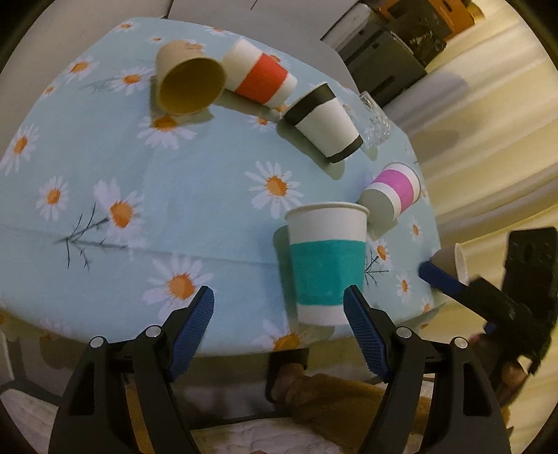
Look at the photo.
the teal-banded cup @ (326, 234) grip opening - 58 mm
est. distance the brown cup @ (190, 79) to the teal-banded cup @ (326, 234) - 200 mm
